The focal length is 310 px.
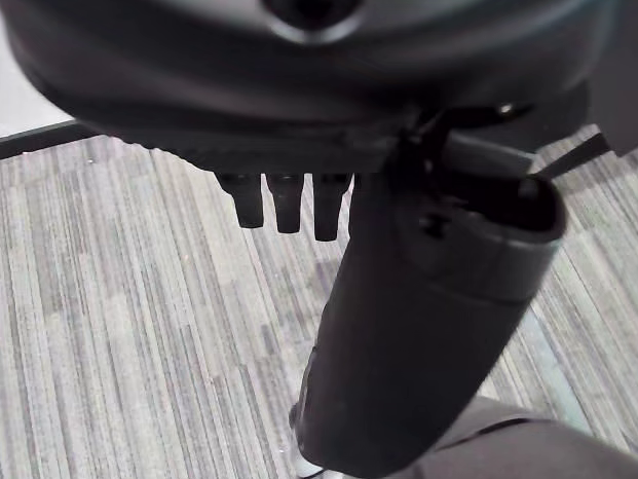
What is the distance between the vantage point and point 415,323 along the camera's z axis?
0.06m

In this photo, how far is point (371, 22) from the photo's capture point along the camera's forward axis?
3.8cm

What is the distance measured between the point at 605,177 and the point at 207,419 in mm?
1045

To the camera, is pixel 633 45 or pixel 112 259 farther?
pixel 112 259

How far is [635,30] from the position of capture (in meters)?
0.41

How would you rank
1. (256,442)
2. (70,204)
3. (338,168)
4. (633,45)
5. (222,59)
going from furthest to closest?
(70,204) > (256,442) > (633,45) > (338,168) > (222,59)

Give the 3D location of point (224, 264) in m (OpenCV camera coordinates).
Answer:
(-0.194, 0.052, 0.632)

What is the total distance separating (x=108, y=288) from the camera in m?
0.61

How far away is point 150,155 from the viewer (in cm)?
69.0

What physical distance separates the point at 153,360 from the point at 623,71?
89.5 centimetres

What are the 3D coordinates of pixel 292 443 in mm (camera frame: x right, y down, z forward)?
(-48, 371, 548)

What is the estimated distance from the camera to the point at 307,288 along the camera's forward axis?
62.7 cm

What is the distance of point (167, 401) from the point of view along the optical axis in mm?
557

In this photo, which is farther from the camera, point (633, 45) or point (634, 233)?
point (634, 233)

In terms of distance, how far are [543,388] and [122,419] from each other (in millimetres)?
799

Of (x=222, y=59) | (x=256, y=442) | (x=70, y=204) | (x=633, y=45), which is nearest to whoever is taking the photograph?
(x=222, y=59)

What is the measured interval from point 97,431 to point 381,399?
2.241 ft

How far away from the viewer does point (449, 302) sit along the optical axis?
58mm

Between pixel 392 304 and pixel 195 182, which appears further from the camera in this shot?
pixel 195 182

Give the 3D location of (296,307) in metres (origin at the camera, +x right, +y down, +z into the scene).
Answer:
(-0.045, 0.138, 0.614)

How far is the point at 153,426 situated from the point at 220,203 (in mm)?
441

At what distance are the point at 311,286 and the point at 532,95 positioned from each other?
0.60 metres

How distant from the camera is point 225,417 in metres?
0.55
